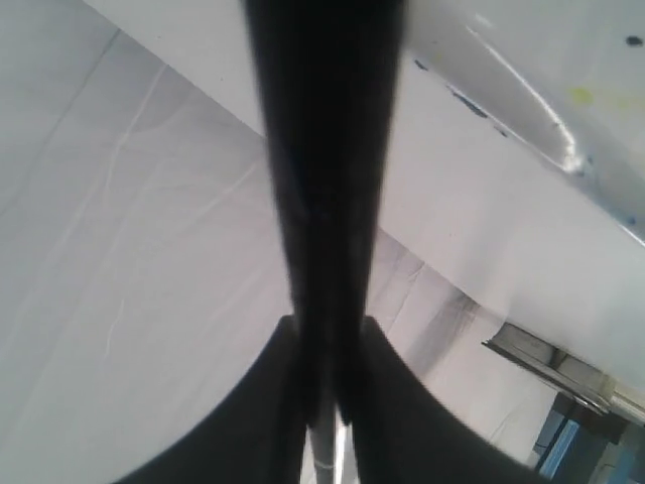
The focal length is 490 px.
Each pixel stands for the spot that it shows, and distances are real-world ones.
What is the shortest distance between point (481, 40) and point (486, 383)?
1.360 metres

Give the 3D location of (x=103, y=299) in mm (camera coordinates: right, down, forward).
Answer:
(-230, 85, 525)

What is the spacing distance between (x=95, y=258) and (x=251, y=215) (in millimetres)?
189

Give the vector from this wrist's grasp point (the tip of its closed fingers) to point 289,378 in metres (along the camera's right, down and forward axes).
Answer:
(-0.007, -0.004, -0.032)

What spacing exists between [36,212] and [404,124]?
1.226 ft

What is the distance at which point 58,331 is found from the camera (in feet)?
1.652

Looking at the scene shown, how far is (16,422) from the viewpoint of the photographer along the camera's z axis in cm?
50.2

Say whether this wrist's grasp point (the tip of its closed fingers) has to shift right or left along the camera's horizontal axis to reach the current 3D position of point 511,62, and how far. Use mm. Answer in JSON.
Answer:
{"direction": "right", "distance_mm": 49}

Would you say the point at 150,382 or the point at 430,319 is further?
the point at 430,319

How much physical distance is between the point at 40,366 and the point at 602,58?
0.551m

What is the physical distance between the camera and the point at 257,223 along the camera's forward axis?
2.083 ft

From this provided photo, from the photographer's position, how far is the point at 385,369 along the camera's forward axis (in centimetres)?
9.0

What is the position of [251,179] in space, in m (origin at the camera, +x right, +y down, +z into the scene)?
(-0.086, -0.048, 0.607)

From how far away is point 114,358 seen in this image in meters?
0.556

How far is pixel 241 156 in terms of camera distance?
58.6cm

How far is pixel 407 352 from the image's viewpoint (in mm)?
998

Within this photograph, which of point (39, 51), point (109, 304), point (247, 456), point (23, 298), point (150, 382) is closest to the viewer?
point (247, 456)

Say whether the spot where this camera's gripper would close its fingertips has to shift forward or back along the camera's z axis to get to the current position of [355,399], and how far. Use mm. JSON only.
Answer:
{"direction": "back", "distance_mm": 21}

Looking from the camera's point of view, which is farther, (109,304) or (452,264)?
(452,264)

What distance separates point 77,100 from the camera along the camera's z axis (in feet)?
1.476

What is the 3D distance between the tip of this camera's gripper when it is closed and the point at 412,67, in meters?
0.105

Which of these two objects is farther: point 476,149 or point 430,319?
point 430,319

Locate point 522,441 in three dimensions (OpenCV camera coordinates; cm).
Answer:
(69.4, 76.6, 173.2)

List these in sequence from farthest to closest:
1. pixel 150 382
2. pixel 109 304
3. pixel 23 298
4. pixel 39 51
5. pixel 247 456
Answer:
pixel 150 382 → pixel 109 304 → pixel 23 298 → pixel 39 51 → pixel 247 456

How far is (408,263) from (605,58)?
2.635 feet

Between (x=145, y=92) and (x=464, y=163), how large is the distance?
0.361 m

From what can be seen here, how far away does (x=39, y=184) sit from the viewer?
45.0cm
